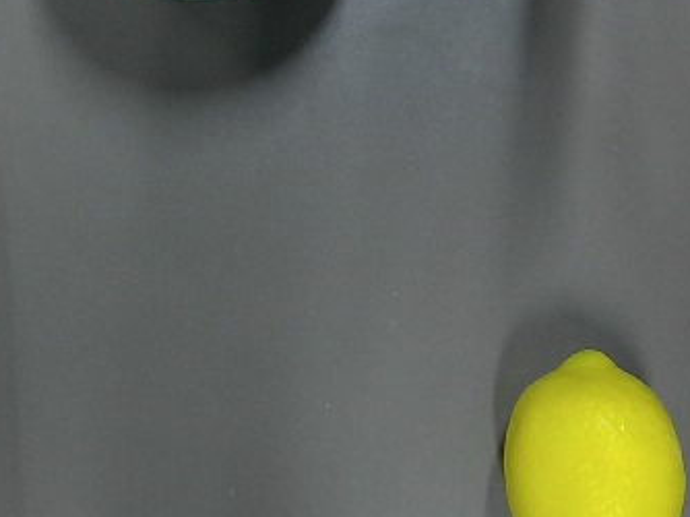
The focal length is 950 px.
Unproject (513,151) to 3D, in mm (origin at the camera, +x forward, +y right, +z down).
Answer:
(407, 70, -45)

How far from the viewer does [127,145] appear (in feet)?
1.335

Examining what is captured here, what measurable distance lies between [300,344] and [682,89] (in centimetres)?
19.2

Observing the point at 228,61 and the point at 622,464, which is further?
the point at 228,61

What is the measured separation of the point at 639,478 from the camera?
1.091 ft

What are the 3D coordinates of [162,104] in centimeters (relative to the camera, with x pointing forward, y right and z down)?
(40.9, -7.8, -6.6)

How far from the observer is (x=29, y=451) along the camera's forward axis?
0.393m

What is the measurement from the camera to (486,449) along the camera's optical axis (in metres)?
0.394

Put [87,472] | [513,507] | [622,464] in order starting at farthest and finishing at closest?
[87,472] > [513,507] > [622,464]

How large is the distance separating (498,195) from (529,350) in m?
0.066

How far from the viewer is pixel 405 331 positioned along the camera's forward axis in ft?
1.308

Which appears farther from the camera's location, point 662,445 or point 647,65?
point 647,65

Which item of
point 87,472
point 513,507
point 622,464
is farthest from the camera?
point 87,472

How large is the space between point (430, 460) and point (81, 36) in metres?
0.234

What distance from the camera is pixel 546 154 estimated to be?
16.01 inches

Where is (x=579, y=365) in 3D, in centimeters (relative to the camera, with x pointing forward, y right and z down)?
(35.9, 8.7, 4.0)

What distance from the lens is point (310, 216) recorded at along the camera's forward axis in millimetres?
404

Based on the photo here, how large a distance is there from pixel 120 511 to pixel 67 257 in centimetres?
10.9

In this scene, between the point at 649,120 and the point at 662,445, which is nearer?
the point at 662,445

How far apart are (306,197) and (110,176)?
0.084m

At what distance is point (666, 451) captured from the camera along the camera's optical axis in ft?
1.112

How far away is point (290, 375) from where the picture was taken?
1.301 ft

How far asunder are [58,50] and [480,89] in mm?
181
